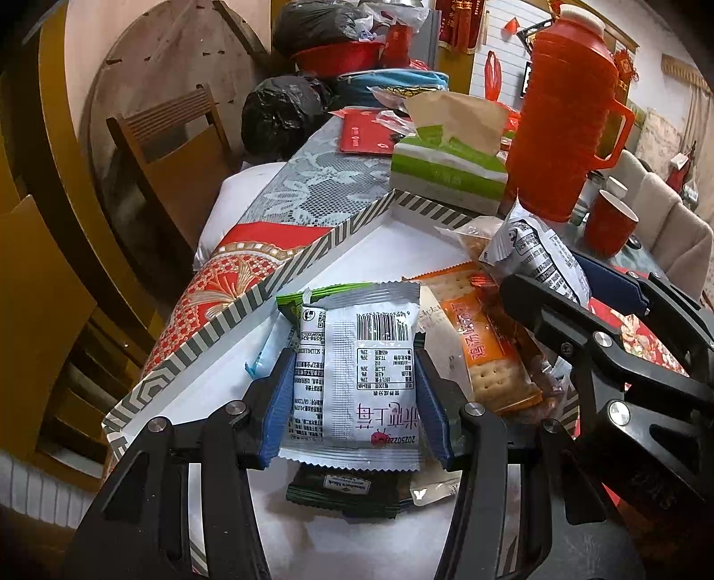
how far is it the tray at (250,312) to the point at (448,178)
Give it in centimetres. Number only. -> 28.0
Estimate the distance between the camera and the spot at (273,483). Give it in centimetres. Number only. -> 12.4
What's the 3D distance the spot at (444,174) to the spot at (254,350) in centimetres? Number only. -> 29.3
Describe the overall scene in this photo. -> A black gripper with blue pads holds a small silvery-white packet above a white tray with a striped rim, which contains other wrapped snacks. The tray is on a cluttered table with patterned coverings, along with a large red flask and paper cups. Wooden chairs are on the left, and black plastic bags are piled in the background.
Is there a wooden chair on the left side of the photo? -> Yes, there is a wooden chair on the left side.
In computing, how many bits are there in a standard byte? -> Eight bits
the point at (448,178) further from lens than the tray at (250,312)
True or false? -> true
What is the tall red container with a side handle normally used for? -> Keeping drinks or water hot
